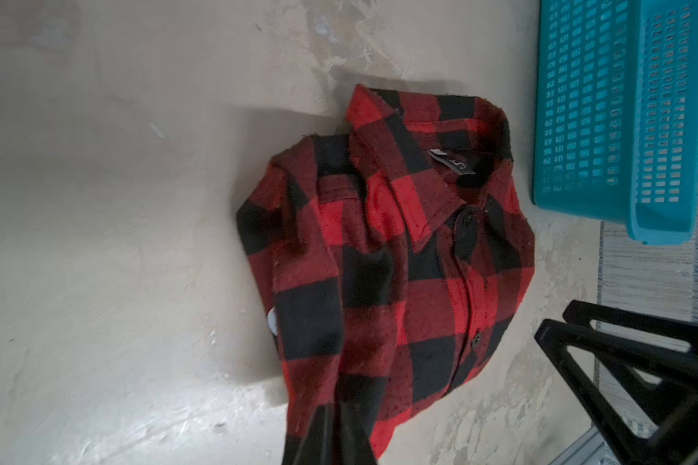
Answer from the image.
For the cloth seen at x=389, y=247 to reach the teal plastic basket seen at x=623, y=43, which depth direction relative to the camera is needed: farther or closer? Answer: Farther.
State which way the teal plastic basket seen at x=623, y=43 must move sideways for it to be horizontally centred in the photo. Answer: Left.
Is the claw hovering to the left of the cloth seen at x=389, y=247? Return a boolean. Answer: True
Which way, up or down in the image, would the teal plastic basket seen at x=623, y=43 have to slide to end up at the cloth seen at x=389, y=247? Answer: Down.
